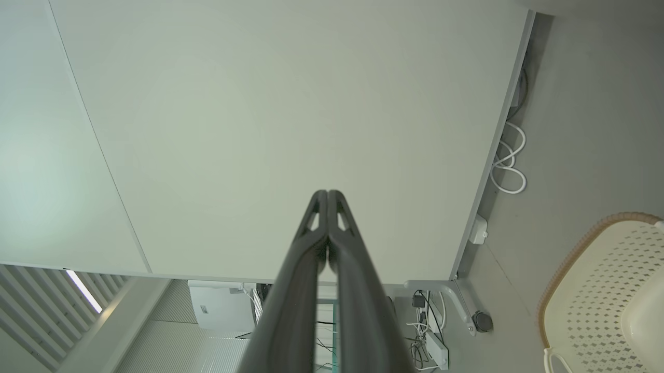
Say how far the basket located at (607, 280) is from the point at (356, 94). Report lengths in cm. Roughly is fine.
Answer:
About 61 centimetres.
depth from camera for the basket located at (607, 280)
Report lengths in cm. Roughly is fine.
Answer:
About 38 centimetres.
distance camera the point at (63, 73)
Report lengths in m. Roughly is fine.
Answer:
About 0.63 metres.
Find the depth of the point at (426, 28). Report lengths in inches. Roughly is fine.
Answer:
About 23 inches.
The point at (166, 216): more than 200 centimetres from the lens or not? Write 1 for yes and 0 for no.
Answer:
0
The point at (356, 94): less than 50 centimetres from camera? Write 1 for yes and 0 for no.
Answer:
0
